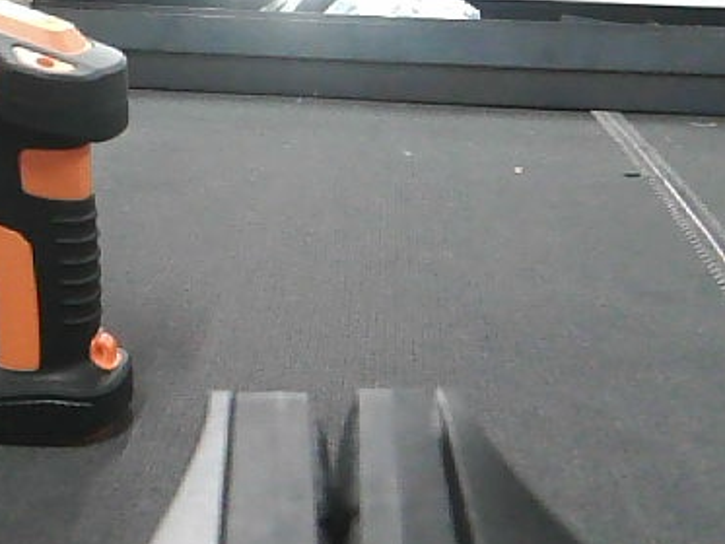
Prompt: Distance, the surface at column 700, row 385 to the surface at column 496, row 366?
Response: 94 millimetres

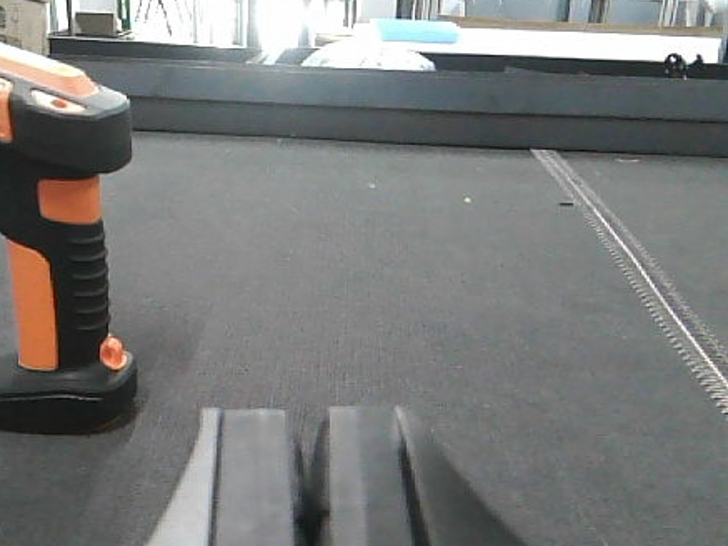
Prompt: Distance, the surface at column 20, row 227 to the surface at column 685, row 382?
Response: 354 millimetres

